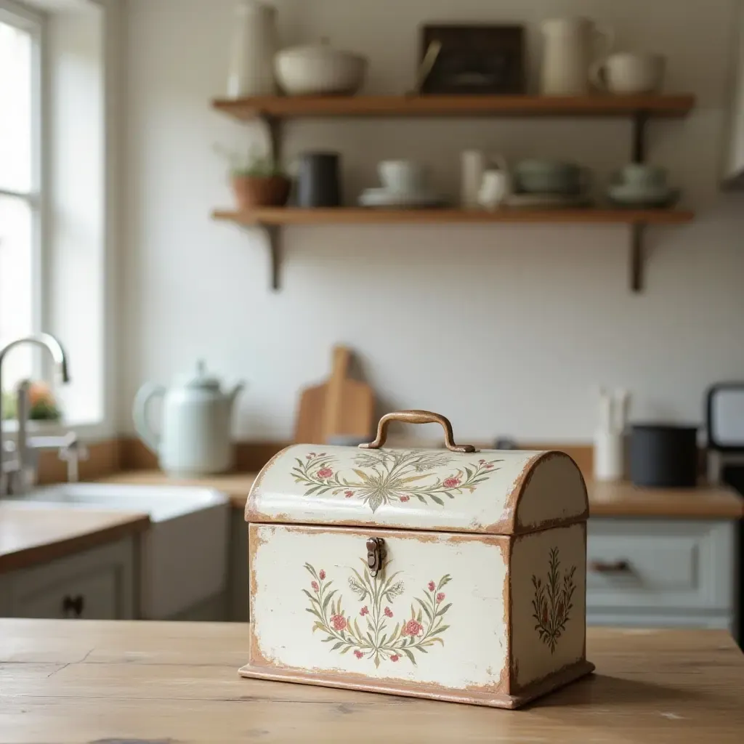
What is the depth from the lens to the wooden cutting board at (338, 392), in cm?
335.5
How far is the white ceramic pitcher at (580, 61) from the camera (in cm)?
314.5
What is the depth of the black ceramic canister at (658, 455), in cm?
298.4
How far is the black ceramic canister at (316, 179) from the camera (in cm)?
320.7
